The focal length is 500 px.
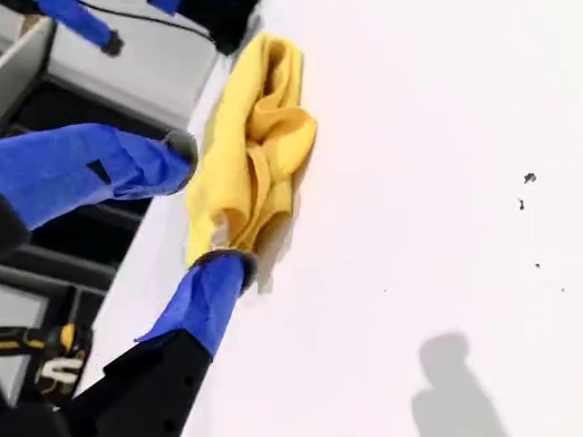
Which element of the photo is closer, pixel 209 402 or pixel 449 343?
pixel 449 343

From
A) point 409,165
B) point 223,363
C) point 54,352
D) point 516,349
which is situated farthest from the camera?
point 54,352

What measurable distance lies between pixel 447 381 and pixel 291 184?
176 millimetres

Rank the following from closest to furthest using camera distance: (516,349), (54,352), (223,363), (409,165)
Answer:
(516,349) → (409,165) → (223,363) → (54,352)

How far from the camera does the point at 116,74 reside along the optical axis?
135.0 cm

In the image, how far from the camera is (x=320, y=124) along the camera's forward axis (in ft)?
1.045

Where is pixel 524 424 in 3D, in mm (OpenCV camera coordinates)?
(61, 54, 135)

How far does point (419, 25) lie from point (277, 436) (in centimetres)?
21.0

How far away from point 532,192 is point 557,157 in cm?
1.2

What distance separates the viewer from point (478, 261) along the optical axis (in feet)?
0.547

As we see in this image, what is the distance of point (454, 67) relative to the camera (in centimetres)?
21.4

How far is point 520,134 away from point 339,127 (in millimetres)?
134

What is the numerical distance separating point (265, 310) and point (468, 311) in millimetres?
151

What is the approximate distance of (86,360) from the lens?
2.903 ft

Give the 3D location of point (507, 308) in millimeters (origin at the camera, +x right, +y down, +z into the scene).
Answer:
(64, 26, 152)

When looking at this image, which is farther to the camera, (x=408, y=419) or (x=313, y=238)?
(x=313, y=238)

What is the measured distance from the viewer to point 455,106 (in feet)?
0.671

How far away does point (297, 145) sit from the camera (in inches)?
12.34

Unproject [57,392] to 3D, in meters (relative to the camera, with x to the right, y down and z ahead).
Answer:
(-0.412, 0.307, 0.885)

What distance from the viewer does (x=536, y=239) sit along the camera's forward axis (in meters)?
0.151

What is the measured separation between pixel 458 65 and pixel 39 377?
91.3 cm

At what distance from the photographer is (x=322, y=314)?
0.781 feet

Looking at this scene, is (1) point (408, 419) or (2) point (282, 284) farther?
(2) point (282, 284)
